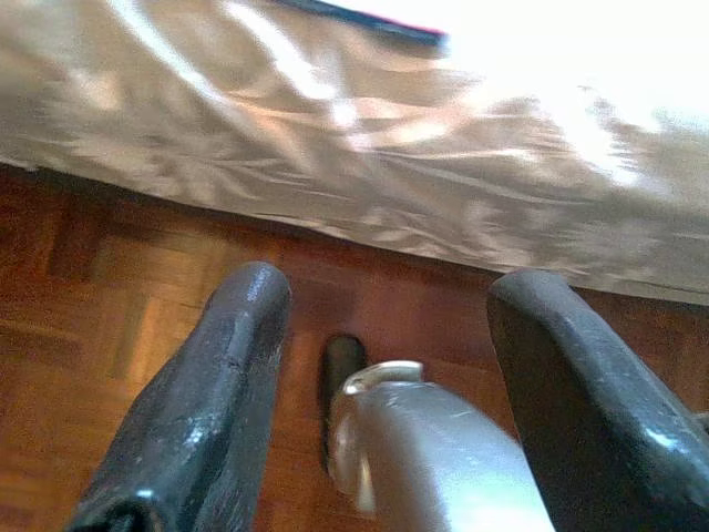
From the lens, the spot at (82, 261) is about 69 centimeters away.
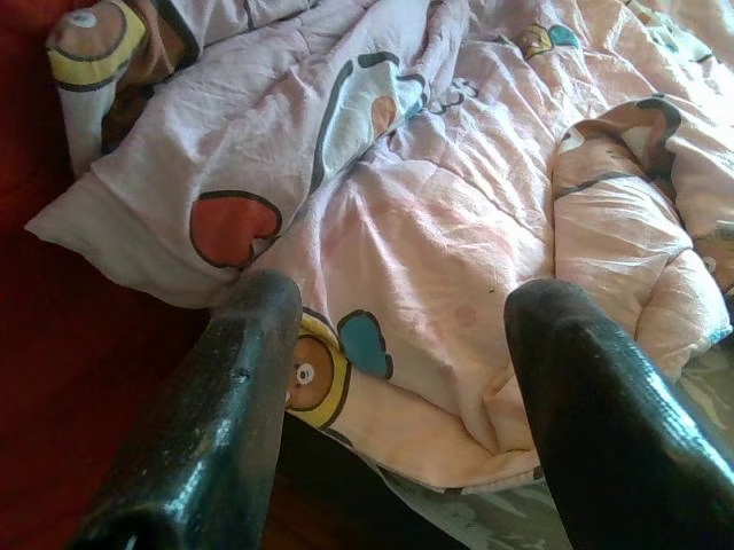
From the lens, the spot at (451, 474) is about 28 centimeters away.
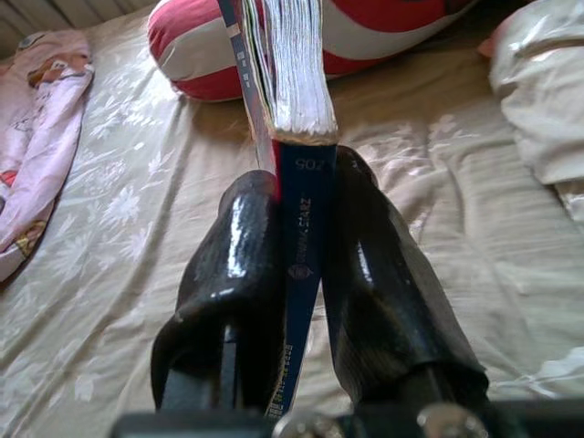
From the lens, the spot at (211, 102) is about 76 centimeters away.
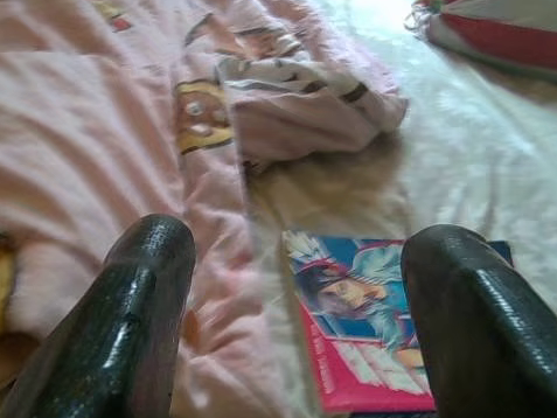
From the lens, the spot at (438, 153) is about 60 centimeters away.
